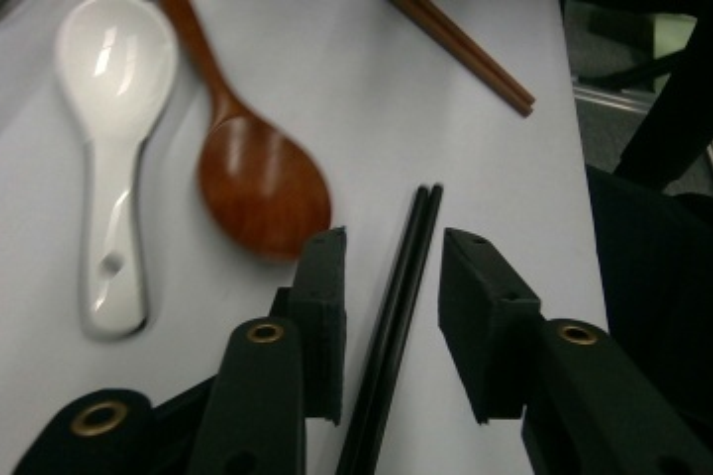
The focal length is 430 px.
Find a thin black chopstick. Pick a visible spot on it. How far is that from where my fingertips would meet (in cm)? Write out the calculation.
Where the fingertips would meet: pixel (393, 266), depth ≈ 11.4 cm
Thin black chopstick: pixel (363, 440), depth ≈ 12.3 cm
Ahead = object depth - fingertip depth = 12.3 - 11.4 = 0.9 cm
Right of the fingertips ≈ -0.8 cm
Down from the fingertips ≈ 5.1 cm
Distance = √(ahead² + right² + down²) = √(0.9² + (-0.8)² + 5.1²) = 5.2 cm
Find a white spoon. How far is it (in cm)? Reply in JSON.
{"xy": [115, 42], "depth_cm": 16.8}
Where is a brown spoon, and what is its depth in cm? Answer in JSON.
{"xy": [262, 181], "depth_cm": 14.3}
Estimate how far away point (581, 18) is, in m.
1.222
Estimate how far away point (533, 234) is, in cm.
16.7
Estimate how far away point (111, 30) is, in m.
0.169
